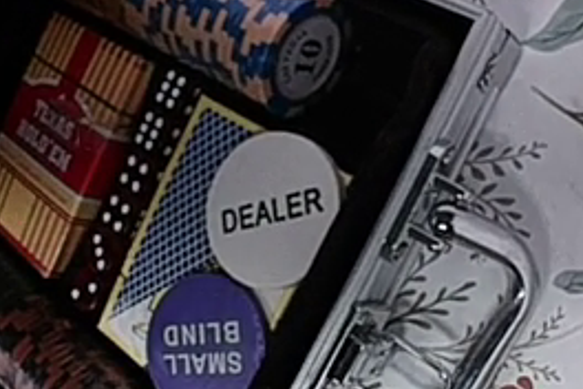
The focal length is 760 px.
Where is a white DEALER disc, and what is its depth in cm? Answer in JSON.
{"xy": [274, 197], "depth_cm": 21.9}
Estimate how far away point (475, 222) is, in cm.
22.0
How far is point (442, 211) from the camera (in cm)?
21.3
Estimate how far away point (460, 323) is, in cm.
21.9
